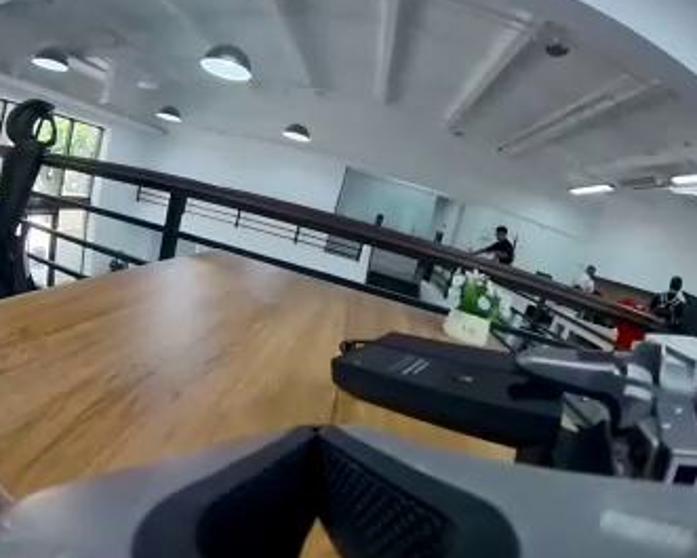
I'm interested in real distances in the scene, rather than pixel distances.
<question>Say how far point 276,140 is from point 304,396.</question>
<answer>~5.75 metres</answer>
<question>Depth reading at point 354,116?</question>
<answer>~5.29 metres</answer>
<question>Point 304,396 is how far from the camera?</question>
<answer>~0.42 metres</answer>
<question>Which has the lower depth value, point 483,285 or point 276,140?</question>
<answer>point 483,285</answer>
<question>Depth-wise, point 546,102 or point 489,104: which comes first?</question>
<answer>point 546,102</answer>
<question>Determine the distance from point 483,285 to point 424,171.</question>
<answer>~5.15 metres</answer>
<question>Depth to point 424,171, please.</question>
<answer>~5.51 metres</answer>
